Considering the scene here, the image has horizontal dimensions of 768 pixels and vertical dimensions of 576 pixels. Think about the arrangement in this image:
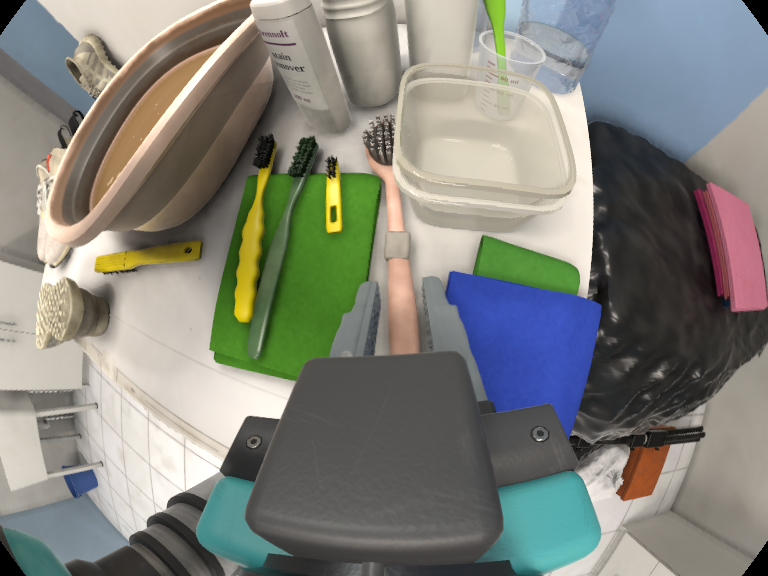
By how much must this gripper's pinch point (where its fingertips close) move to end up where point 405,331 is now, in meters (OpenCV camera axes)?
(0.004, 0.027, 0.013)

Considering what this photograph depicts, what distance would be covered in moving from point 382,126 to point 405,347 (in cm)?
18.6

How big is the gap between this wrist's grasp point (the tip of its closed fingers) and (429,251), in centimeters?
4.8

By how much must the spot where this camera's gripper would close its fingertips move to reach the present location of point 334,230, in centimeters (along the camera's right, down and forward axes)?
(-4.6, -4.4, 2.7)

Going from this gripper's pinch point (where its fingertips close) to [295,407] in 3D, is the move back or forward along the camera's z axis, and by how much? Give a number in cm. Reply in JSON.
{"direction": "back", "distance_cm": 12.9}

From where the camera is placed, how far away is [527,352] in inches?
6.47

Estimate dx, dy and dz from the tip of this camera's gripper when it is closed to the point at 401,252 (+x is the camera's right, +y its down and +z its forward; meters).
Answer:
(0.002, -0.027, 0.023)

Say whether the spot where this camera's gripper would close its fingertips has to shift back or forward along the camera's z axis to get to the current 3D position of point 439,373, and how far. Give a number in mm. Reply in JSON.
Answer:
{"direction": "back", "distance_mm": 125}

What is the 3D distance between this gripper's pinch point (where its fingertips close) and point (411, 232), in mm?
57

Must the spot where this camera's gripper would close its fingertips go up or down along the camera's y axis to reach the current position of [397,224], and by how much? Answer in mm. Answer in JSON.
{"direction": "up", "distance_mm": 48}

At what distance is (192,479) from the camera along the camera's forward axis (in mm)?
876

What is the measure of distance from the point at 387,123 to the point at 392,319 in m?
0.16

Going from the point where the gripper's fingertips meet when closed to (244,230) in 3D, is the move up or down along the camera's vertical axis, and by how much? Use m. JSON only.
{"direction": "up", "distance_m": 0.048}

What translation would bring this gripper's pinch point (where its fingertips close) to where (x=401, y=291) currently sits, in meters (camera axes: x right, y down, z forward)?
(0.001, 0.000, 0.018)

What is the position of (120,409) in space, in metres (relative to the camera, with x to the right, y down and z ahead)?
(-1.550, 0.715, 0.985)

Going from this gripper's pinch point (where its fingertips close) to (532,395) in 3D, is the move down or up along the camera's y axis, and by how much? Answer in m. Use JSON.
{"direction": "down", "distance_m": 0.070}

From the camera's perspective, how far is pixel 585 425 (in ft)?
1.09

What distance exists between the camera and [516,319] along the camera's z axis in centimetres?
16.9

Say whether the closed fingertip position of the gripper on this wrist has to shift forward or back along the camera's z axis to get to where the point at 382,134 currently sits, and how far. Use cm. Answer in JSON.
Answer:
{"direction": "forward", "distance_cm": 3.2}
